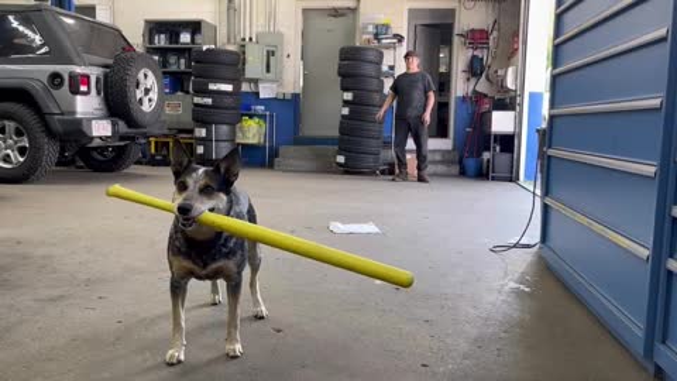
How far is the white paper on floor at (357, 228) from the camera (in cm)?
431.4
